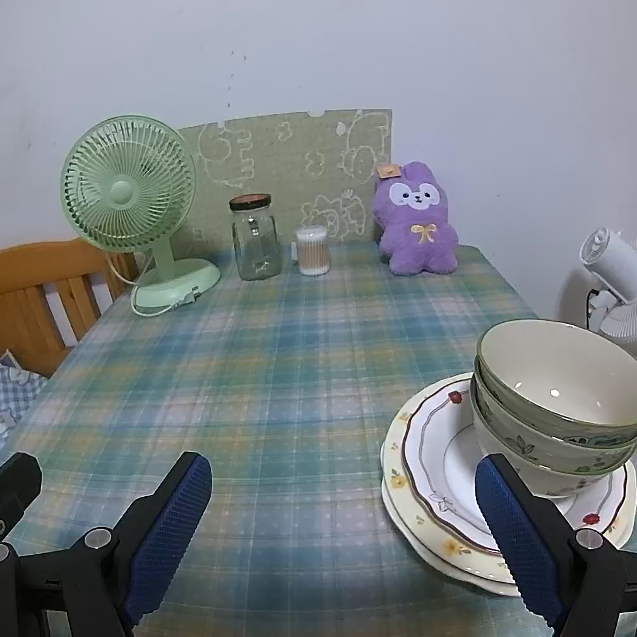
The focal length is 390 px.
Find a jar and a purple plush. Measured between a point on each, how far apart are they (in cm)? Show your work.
Jar: at (255, 235), depth ≈ 59.7 cm
Purple plush: at (409, 204), depth ≈ 61.8 cm
Offset across the image ≈ 26.0 cm
Depth offset = 61.8 - 59.7 = 2.1 cm
Total distance = sqrt(offset across the image^2 + depth offset^2) = sqrt(26.0^2 + 2.1^2) = 26.1 cm
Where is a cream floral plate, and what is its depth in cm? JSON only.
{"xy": [430, 455], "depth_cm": 27.4}
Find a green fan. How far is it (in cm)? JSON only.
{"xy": [129, 173], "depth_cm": 43.3}
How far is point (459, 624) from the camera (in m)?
0.20
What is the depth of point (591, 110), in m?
0.59
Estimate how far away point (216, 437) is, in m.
0.35
